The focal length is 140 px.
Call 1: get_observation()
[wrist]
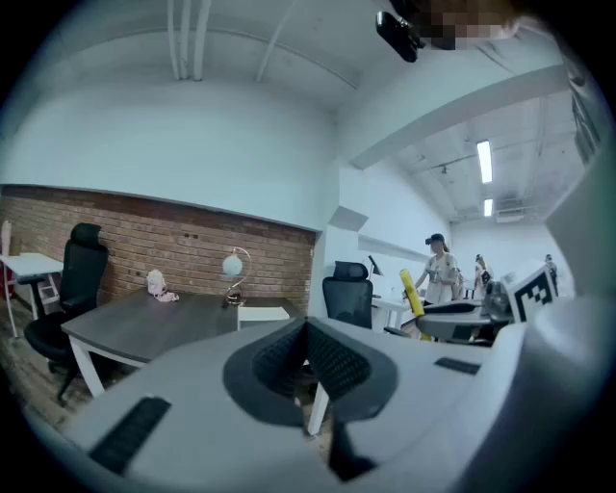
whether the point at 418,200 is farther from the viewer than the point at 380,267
yep
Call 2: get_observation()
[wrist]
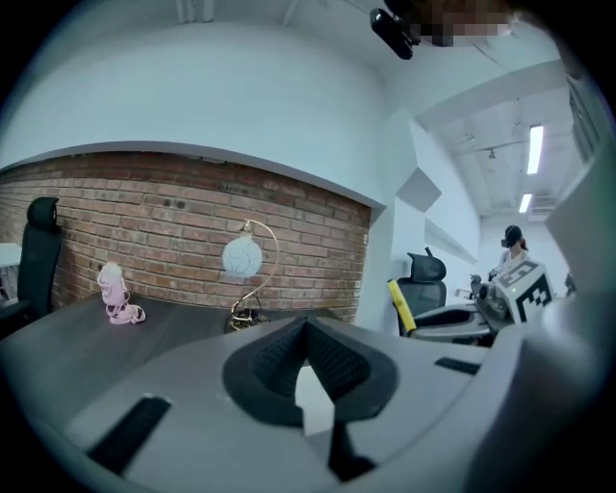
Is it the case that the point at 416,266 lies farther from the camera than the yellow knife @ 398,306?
yep
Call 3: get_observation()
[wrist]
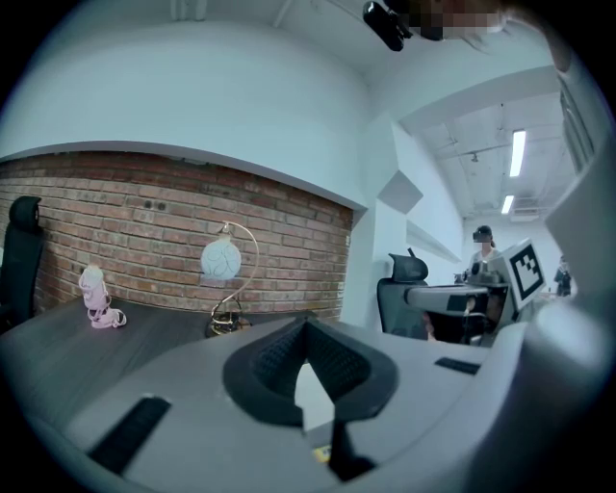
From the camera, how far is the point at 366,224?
The camera is 0.86m from the point at 366,224.
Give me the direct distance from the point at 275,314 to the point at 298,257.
That's roughly 0.32m.
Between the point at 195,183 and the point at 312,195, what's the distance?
Estimated: 0.60m.
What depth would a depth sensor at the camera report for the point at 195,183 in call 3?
About 0.53m from the camera.
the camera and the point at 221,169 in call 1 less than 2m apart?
yep
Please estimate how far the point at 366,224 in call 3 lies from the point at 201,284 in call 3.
Best guess: 0.94m.
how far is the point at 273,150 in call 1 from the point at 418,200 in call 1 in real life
2.99m
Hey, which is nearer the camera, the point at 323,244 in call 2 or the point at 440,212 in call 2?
Going with the point at 323,244 in call 2.
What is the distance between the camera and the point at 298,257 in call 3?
Roughly 0.78m.
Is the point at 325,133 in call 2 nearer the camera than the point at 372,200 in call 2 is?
yep
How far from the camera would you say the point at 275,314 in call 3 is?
Depth: 0.69m.
